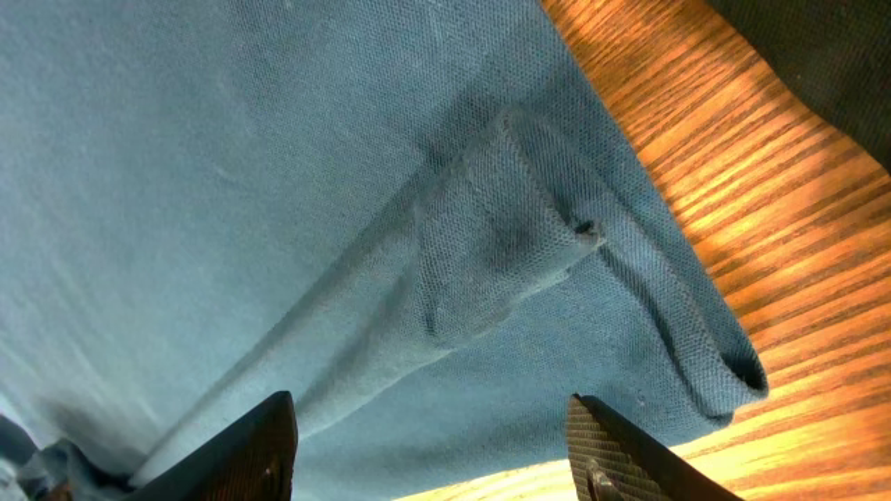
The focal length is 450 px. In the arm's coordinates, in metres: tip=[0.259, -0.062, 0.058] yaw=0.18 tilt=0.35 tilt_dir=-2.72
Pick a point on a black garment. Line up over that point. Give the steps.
Black garment: at (822, 39)
Going straight down, the gripper lands at: (499, 284)
Gap right in the image ~ 0.061 m
Gap up in the image ~ 0.070 m
Image right, in the arm's axes = (cos(yaw), sin(yaw)) = (cos(0.18), sin(0.18)) = (0.984, 0.179)
Image up, in the arm's axes = (-sin(yaw), cos(yaw)) = (-0.179, 0.984)
Move = gap right * image right + gap up * image up = 0.061 * (0.984, 0.179) + 0.070 * (-0.179, 0.984) = (0.047, 0.080) m
New position = tip + move = (0.259, -0.062) + (0.047, 0.080) = (0.306, 0.018) m
Distance to move = sqrt(0.047**2 + 0.080**2) = 0.093 m
Lined up to begin with (within 0.02 m)? 0.093 >= 0.02, so no
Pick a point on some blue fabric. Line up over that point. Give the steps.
Blue fabric: at (336, 213)
Going straight down, the gripper lands at: (499, 284)
Gap right in the image ~ -0.067 m
Gap up in the image ~ 0.005 m
Image right, in the arm's axes = (cos(yaw), sin(yaw)) = (cos(0.18), sin(0.18)) = (0.984, 0.179)
Image up, in the arm's axes = (-sin(yaw), cos(yaw)) = (-0.179, 0.984)
Move = gap right * image right + gap up * image up = -0.067 * (0.984, 0.179) + 0.005 * (-0.179, 0.984) = (-0.067, -0.007) m
New position = tip + move = (0.259, -0.062) + (-0.067, -0.007) = (0.192, -0.069) m
Distance to move = sqrt((-0.067)**2 + (-0.007)**2) = 0.067 m
Lined up to begin with (within 0.02 m)? 0.067 >= 0.02, so no
